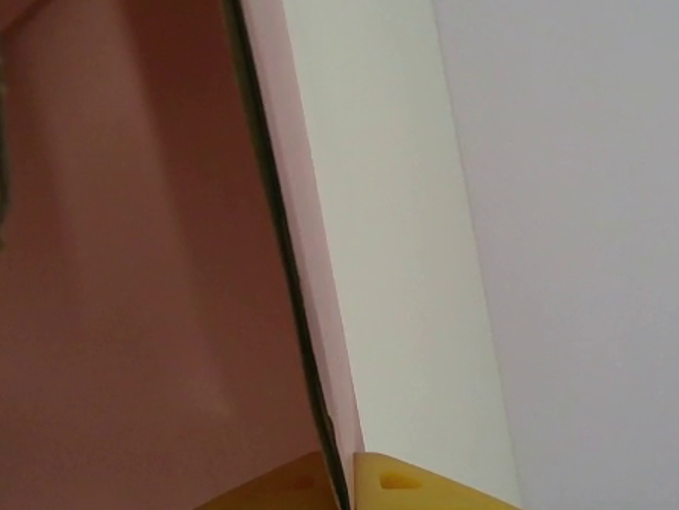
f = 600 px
Input: Tell me the distance from the viewpoint to the spot at (644, 495).
Output: 52.8 centimetres.
Input: Tell me the distance between the camera and the spot at (470, 377).
Output: 49.7 centimetres.
Input: Measure how far the spot at (330, 26) and the spot at (417, 315) are from each other.
Output: 19.2 centimetres.
